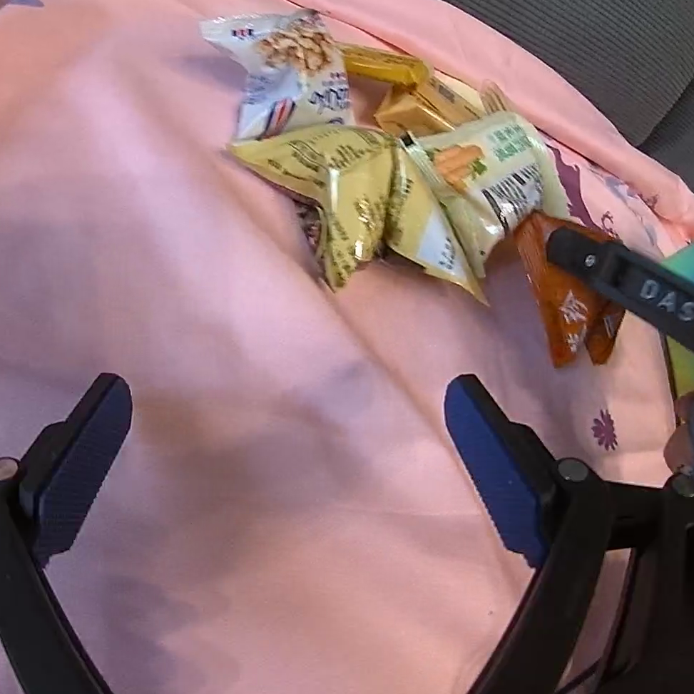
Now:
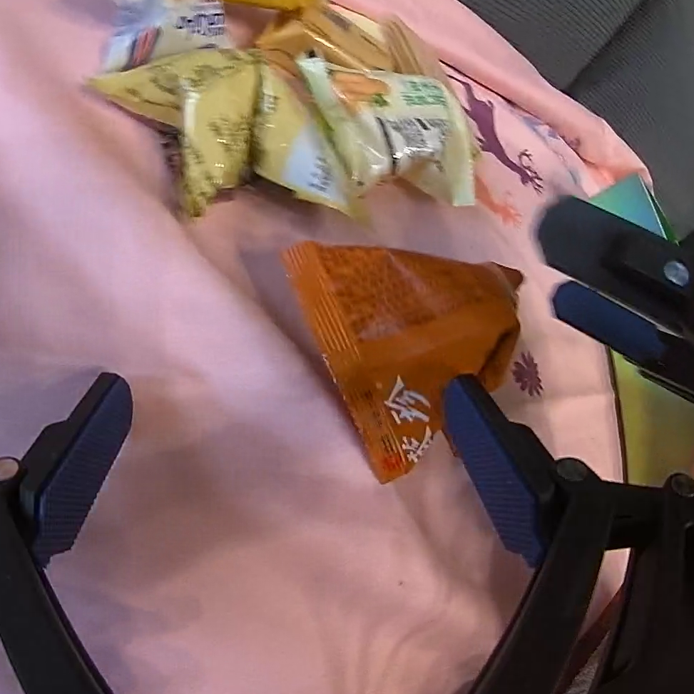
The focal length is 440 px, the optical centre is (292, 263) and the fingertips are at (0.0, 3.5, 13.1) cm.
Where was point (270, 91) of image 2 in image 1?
[404, 174]
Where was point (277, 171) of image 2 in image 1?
[411, 248]
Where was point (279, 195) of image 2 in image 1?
[412, 271]
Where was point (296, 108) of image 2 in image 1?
[425, 190]
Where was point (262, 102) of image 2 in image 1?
[398, 184]
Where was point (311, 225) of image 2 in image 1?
[439, 299]
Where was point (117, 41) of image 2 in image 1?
[250, 109]
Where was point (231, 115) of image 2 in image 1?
[371, 196]
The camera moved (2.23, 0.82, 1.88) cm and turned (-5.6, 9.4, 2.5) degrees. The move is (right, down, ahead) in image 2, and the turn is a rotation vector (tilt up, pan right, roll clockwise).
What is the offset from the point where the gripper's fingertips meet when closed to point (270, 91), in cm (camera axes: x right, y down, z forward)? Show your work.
Match in image 1: (404, 174)
Lens distortion: too large to triangulate
Depth: about 14.4 cm
Right of the camera: about -0.8 cm
Down from the camera: about -6.0 cm
From the fingertips = (right, down, depth) - fingertips = (-0.8, -6.0, 14.4) - (0.0, 3.5, 13.1) = (-0.8, -9.5, 1.3) cm
Would closing now pinch that exact spot? no
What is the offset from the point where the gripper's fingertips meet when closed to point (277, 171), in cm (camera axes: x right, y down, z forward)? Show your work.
Match in image 1: (411, 248)
Lens distortion: small
Without the rotation = (411, 248) rotated by (5.6, -9.4, -2.5) degrees = (335, 202)
Parallax in x = 335 - 277 = 58 px
Pixels from centre = 335 - 292 = 43 px
Depth = (focal length * move right - pixels from centre * move ahead) / parallax = (440 * 2.23 - 43 * 1.88) / 58 = (981.2 - 80.84) / 58 = 900.36 / 58 = 15.5 cm
Right of the camera = (x - centre x) * depth / focal length = (277 - 292) * 15.5 / 440 = -0.5 cm
Down from the camera = (y - centre y) * depth / focal length = (171 - 263) * 15.5 / 440 = -3.2 cm
From the fingertips = (right, down, depth) - fingertips = (-0.5, -3.2, 15.5) - (0.0, 3.5, 13.1) = (-0.5, -6.7, 2.4) cm
Would closing now pinch that exact spot? no
